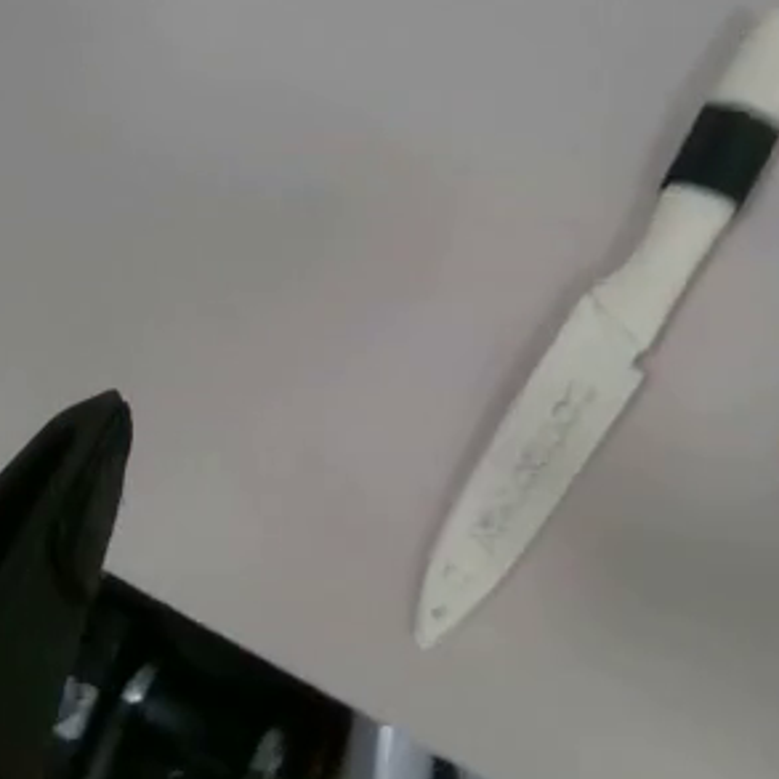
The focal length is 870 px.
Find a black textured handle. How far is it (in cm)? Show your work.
Location: (724, 147)
Opposite edges: (707, 187), (745, 111)
Size in pixels = √((745 − 707)² + (187 − 111)²) = 85 px
Physical size ≈ 2.3 cm
Distance = focal length × physical size ÷ size in pixels = 870 × 2.3 ÷ 85 = 23.5 cm
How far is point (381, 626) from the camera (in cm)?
25.6
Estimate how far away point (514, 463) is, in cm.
24.5
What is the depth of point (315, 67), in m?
0.253
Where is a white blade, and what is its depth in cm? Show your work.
Location: (583, 378)
Opposite edges: (416, 631), (618, 328)
Size in pixels = √((618 − 416)² + (631 − 328)²) = 364 px
Physical size ≈ 10.4 cm
Distance = focal length × physical size ÷ size in pixels = 870 × 10.4 ÷ 364 = 24.9 cm
